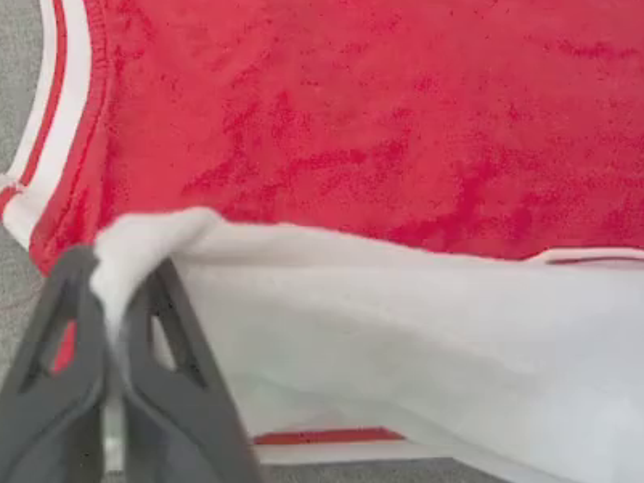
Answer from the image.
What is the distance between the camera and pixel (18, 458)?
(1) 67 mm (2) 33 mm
1
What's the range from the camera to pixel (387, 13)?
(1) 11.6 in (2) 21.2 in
1
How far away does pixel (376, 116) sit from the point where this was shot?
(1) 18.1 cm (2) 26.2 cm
2
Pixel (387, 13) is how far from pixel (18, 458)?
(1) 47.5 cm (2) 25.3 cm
2
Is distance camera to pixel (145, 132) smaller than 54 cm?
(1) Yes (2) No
1
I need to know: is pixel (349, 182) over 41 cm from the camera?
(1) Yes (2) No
2
